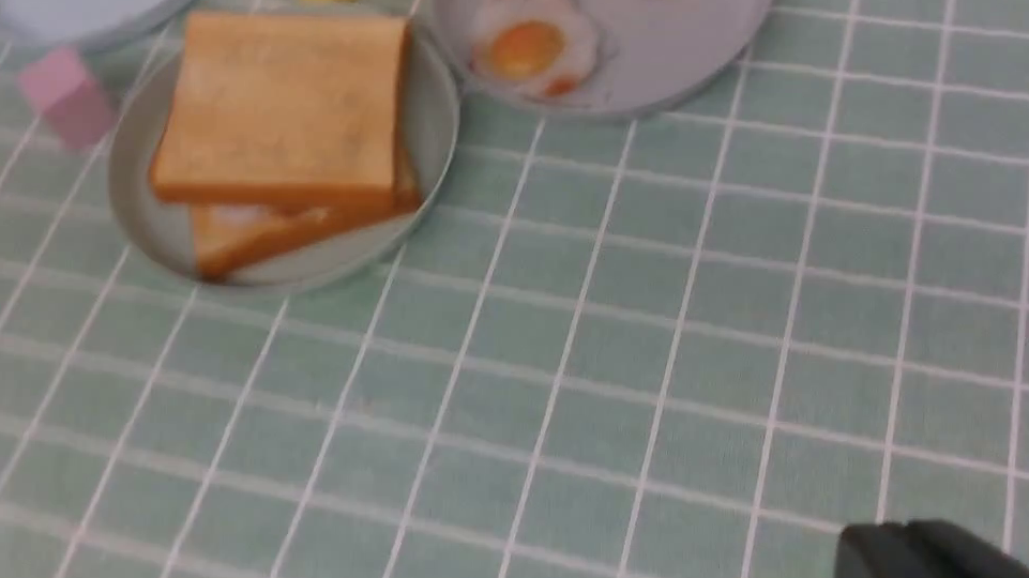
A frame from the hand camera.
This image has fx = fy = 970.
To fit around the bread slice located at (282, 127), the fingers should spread eleven centimetres.
